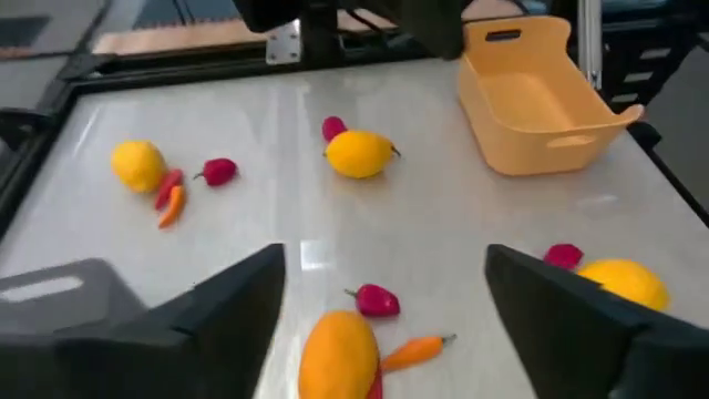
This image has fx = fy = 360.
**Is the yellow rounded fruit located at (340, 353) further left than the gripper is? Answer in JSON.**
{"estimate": true}

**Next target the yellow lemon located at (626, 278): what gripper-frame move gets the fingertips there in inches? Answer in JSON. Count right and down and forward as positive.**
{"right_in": 7.7, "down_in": 3.6, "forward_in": 5.5}

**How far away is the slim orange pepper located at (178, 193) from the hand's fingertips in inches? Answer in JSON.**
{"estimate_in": 14.0}

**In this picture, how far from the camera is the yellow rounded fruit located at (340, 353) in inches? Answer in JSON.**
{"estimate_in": 9.7}

